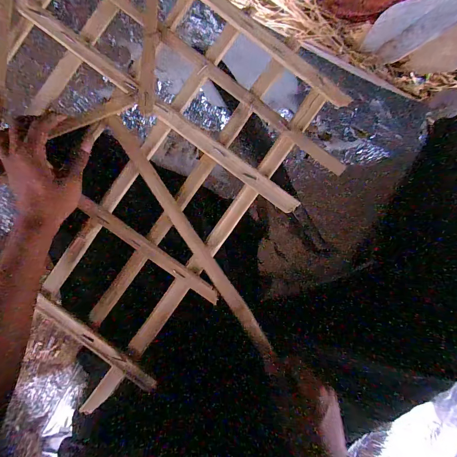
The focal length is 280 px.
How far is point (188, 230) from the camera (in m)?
0.35
